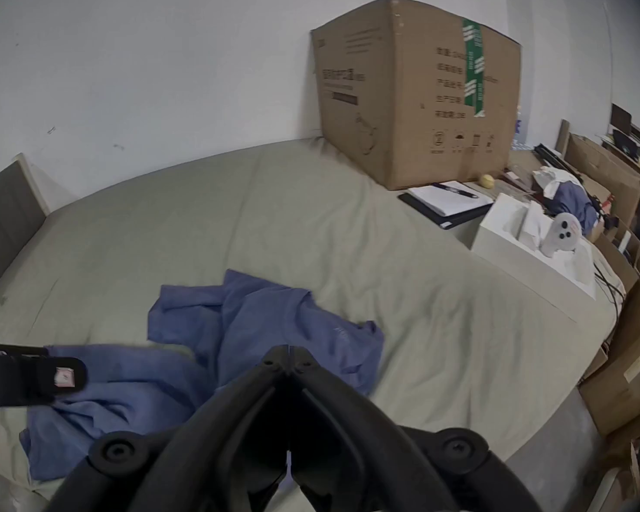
Could you check which is nearer to the camera, the point at (352, 93) or the point at (161, 308)? the point at (161, 308)
Could you check which is nearer to the camera, the point at (182, 145) or the point at (175, 396)? the point at (175, 396)
Could you check which is nearer to the camera, the point at (356, 173) or the point at (108, 422)? the point at (108, 422)
Tell me the distance between the camera and the point at (194, 274). 405mm
In the actual world, the point at (175, 396) is how far from the point at (108, 422)? 112mm
Estimate the distance that separates the point at (194, 274) and the point at (356, 173). 533mm
Work out how far the point at (182, 145) is from the point at (352, 93). 733mm
